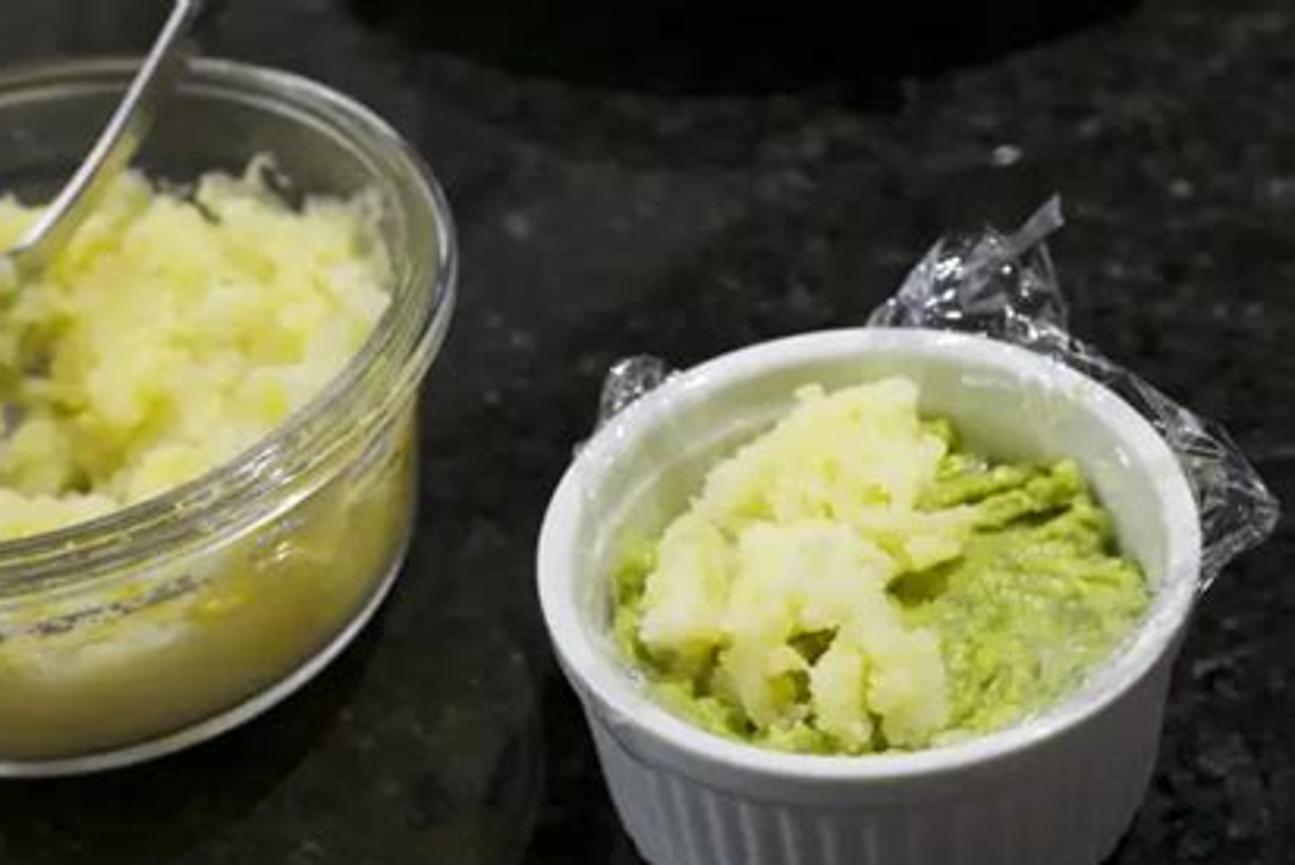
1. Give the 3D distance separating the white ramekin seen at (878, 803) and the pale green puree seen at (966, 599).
approx. 1.6 inches
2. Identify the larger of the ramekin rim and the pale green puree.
the ramekin rim
